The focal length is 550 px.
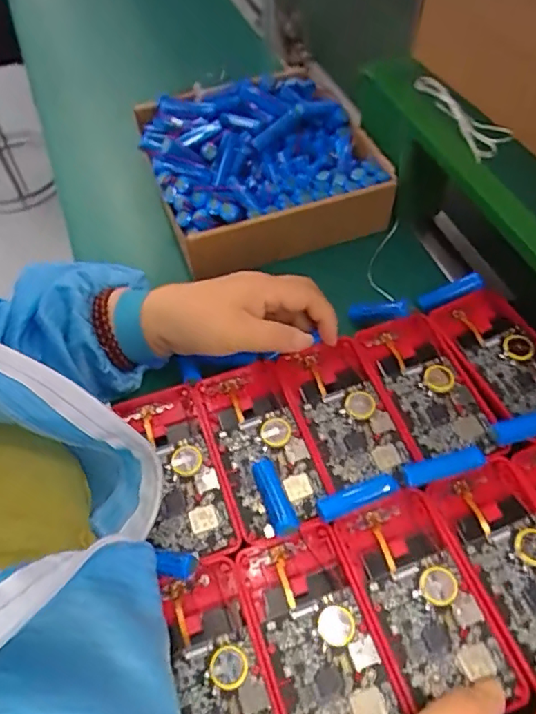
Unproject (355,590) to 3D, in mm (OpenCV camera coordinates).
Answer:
(50, 134, 315)

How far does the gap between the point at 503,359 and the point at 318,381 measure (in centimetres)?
13.5

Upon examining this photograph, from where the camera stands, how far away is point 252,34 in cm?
74.9

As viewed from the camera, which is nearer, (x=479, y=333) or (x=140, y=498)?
(x=140, y=498)

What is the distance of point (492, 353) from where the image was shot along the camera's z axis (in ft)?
1.316

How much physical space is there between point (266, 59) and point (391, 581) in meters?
0.662

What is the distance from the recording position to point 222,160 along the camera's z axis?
0.480 m

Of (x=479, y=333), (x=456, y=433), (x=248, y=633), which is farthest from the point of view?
(x=479, y=333)

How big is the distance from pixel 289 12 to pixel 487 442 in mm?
561

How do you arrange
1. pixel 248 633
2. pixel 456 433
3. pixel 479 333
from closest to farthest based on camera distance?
pixel 248 633
pixel 456 433
pixel 479 333

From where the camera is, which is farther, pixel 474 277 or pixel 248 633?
pixel 474 277

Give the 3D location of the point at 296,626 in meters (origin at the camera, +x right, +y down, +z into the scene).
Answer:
(0.016, 0.151, 0.308)

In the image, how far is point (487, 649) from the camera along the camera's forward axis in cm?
29.6

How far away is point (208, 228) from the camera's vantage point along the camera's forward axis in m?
0.440

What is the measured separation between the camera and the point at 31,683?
180 millimetres

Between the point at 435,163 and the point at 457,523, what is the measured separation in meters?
0.258

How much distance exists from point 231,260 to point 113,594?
282 millimetres

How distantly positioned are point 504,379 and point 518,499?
89 mm

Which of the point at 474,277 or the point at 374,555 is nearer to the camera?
the point at 374,555

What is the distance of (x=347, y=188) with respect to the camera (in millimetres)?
472

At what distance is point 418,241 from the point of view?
492 mm

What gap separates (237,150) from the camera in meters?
0.498

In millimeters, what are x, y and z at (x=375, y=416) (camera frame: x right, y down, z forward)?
(73, 40, 376)
